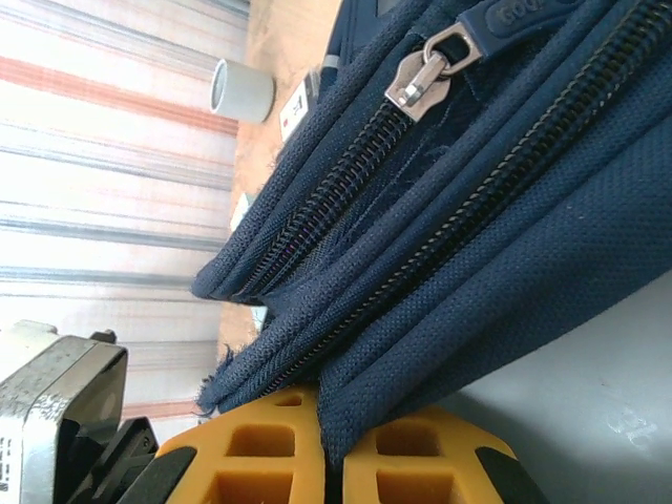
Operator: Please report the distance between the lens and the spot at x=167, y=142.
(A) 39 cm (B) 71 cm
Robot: (B) 71 cm
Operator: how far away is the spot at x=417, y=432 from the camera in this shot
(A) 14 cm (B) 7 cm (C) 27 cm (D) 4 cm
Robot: (B) 7 cm
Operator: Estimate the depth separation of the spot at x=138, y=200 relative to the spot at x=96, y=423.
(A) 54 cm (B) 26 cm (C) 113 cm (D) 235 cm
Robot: (A) 54 cm
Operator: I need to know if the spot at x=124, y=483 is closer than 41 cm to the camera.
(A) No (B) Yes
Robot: (B) Yes
